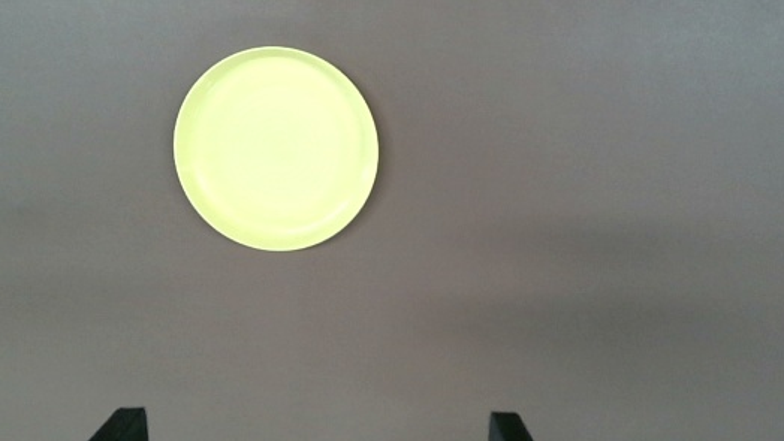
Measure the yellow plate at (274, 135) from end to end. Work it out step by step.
Physical size ≈ 18.6 cm
Edge pixels: (276, 47), (276, 250)
Apparent size = 250 - 47 = 203 px
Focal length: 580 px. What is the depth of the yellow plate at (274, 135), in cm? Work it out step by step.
Depth = focal length * physical size / apparent size = 580 * 18.6 / 203 = 53.1 cm
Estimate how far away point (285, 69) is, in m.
0.521
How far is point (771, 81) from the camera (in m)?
0.521
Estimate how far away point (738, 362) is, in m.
0.576
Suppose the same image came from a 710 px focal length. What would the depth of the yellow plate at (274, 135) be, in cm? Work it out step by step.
Depth = focal length * physical size / apparent size = 710 * 18.6 / 203 = 65.1 cm
